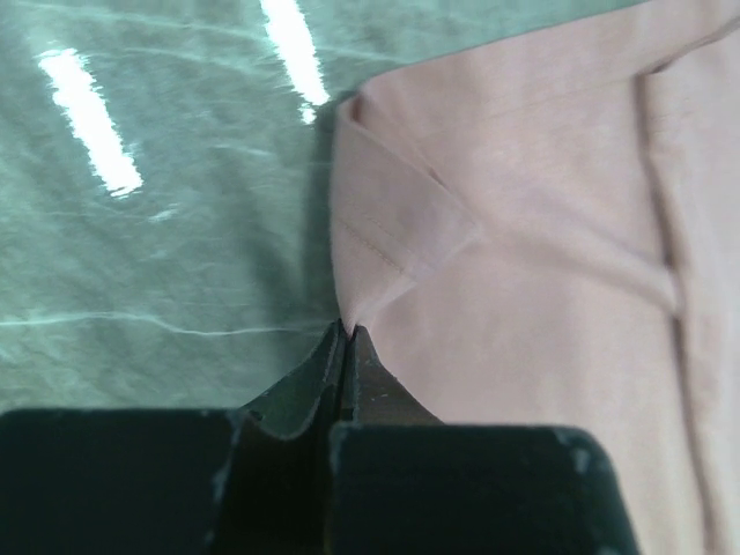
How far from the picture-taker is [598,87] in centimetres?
18.2

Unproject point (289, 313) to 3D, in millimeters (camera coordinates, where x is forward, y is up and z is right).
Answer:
(180, -13, -31)

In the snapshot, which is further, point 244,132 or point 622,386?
point 622,386

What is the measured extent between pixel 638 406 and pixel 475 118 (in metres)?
0.197

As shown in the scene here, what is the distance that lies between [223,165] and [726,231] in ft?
0.806

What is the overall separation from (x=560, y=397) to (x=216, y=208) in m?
0.195

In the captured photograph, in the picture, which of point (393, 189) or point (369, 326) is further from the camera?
point (369, 326)

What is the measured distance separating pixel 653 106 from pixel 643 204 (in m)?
0.043

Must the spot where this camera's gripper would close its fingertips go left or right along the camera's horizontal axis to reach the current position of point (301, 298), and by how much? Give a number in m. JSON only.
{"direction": "left", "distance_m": 0.021}

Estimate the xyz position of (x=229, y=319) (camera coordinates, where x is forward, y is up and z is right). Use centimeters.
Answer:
(17.4, -1.5, -5.3)

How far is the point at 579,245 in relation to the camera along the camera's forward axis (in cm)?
20.7

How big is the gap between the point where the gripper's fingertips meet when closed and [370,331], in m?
0.043

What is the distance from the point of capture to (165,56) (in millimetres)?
138

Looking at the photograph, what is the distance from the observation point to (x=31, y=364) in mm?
160

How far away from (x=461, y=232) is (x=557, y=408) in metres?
0.122

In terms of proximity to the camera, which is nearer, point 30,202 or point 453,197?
point 30,202

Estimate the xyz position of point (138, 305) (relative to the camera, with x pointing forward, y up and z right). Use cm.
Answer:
(16.3, -0.9, -8.3)

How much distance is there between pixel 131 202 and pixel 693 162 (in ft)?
0.784

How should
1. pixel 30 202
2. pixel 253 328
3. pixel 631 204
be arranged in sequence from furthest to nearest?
pixel 631 204 > pixel 253 328 > pixel 30 202

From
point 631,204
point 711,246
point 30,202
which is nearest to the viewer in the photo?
point 30,202

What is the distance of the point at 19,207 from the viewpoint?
14.2 centimetres

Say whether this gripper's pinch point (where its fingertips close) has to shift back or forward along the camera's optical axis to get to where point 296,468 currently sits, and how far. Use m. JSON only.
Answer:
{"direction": "back", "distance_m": 0.101}

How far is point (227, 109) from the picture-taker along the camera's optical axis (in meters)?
0.148

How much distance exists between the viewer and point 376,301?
0.583ft

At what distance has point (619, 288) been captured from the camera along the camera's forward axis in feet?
0.732

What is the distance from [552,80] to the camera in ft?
0.575

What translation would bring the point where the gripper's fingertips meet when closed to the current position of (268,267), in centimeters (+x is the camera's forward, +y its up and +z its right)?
(2.1, 2.2, -3.2)
